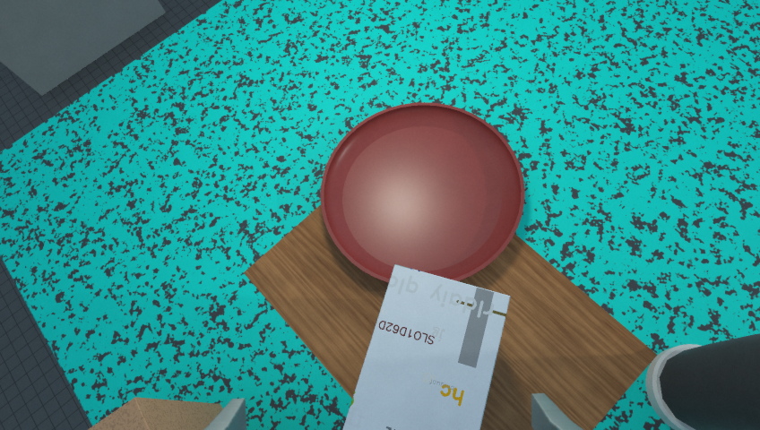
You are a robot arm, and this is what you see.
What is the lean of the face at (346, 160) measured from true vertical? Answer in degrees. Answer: 59
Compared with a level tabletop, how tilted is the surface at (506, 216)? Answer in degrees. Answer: 32
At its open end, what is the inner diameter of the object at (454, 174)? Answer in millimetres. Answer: 239
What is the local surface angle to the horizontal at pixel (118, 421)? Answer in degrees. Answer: 0
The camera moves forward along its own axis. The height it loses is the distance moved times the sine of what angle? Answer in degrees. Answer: 67
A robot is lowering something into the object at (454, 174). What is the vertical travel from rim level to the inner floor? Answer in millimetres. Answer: 20
